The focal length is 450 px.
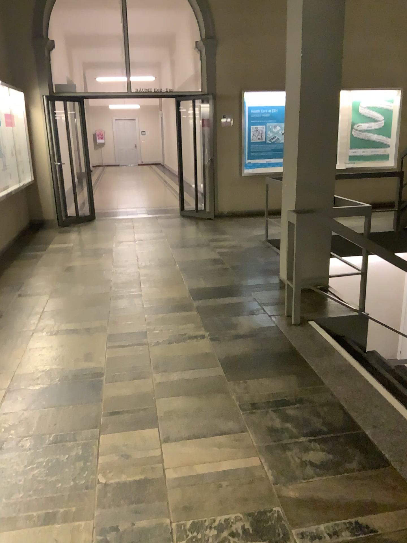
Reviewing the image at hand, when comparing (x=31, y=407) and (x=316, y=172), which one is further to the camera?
(x=316, y=172)

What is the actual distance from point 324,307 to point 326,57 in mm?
2155

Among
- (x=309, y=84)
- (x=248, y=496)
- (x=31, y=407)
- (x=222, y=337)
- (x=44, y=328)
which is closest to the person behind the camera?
(x=248, y=496)

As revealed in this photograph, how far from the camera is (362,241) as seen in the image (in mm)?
3545

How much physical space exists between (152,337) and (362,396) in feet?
5.12

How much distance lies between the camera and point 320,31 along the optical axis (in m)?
3.81

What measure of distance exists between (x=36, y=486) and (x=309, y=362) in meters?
1.80

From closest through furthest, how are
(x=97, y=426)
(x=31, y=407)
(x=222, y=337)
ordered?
(x=97, y=426), (x=31, y=407), (x=222, y=337)

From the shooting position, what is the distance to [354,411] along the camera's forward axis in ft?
8.11

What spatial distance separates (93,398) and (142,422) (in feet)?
1.28

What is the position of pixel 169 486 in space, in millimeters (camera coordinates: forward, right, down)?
(1980, -145, 964)

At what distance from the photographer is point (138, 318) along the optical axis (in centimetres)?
380

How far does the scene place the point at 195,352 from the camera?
10.5ft

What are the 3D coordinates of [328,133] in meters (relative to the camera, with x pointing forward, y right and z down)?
(4.05, 1.13, -1.18)

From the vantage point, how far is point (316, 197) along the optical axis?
4.11m

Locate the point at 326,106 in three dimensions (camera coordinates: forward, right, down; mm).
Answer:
(3979, 1091, -1403)

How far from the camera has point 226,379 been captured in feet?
9.32

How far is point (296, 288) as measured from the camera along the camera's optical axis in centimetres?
395

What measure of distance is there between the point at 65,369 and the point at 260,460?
1.49 metres

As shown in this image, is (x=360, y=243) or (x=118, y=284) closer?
(x=360, y=243)

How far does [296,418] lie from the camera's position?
2432 millimetres

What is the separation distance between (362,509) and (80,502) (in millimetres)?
1167

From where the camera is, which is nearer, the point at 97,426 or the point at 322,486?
the point at 322,486
